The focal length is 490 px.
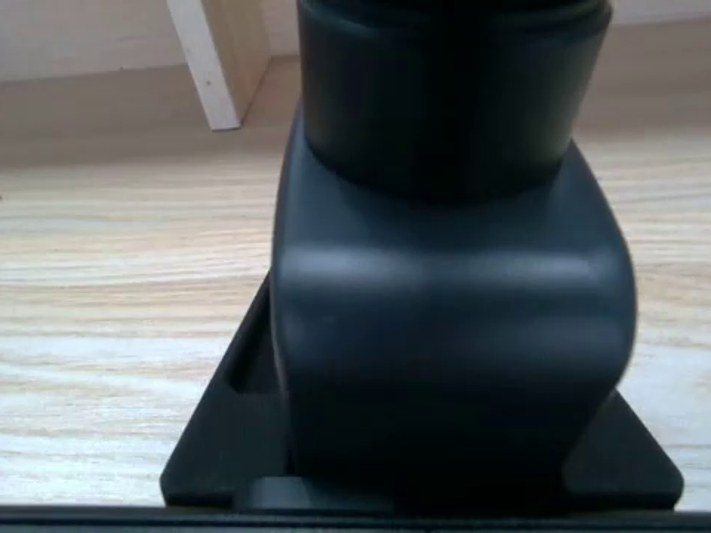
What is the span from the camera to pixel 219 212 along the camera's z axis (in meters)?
0.215

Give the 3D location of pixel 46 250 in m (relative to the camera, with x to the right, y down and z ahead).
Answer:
(-0.136, -0.007, 0.213)

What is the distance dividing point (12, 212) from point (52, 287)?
2.94 inches

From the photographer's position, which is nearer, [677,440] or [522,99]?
[522,99]

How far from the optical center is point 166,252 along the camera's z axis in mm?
201

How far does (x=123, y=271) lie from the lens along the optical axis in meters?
0.196

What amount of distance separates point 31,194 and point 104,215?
0.189 ft

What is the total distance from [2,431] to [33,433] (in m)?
0.011

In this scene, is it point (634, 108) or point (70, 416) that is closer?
point (70, 416)

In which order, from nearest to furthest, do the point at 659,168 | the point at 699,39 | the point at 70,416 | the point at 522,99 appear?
the point at 522,99 < the point at 70,416 < the point at 659,168 < the point at 699,39

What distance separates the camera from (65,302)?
0.620ft

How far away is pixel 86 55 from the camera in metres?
0.343

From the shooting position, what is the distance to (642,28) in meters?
0.277

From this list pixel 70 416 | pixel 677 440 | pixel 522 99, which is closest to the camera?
pixel 522 99

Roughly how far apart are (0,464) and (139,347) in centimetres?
5.0

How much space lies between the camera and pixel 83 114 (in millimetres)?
305

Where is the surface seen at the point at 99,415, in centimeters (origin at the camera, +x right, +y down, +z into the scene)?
(-8.0, 4.7, 15.2)

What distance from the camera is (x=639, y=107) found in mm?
226

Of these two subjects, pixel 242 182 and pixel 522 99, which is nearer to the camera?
pixel 522 99

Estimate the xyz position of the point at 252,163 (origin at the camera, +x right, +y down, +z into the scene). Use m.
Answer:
(-0.050, -0.050, 0.238)

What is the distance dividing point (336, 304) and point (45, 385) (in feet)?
0.512

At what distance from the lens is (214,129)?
26.6 centimetres

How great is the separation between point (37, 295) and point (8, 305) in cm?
1.2
